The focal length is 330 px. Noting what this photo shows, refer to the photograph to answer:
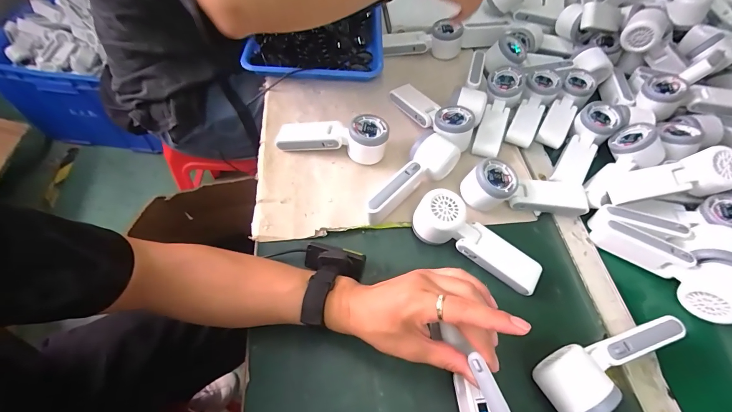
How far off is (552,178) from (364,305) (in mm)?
341

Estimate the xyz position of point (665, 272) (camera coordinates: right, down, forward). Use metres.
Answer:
(0.379, 0.084, 0.420)

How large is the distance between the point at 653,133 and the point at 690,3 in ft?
1.27

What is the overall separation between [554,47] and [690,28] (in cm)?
25.9

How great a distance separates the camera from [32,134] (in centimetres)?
153.5

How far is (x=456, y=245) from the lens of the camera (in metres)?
0.41

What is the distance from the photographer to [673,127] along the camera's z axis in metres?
0.52

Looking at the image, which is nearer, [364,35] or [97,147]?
[364,35]

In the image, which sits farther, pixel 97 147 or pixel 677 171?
pixel 97 147

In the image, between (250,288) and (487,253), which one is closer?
(250,288)

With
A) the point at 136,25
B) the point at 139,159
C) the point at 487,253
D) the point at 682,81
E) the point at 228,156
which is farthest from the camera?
the point at 139,159

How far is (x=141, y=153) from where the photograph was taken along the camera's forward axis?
1.57m

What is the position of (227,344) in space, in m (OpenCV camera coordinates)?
(-0.223, 0.223, 0.535)

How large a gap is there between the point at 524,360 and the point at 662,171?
0.31 metres

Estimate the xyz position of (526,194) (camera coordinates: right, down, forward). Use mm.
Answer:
(220, -16, 454)

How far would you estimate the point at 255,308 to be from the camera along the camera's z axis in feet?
1.11

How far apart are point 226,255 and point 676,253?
0.53 m

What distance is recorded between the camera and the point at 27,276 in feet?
0.84

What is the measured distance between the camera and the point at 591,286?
41.0 cm

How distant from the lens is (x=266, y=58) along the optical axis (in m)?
0.62

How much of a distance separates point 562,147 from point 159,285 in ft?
1.92

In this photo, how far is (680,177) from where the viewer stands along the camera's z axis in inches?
17.47

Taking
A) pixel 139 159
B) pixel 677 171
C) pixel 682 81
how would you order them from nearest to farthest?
pixel 677 171 → pixel 682 81 → pixel 139 159
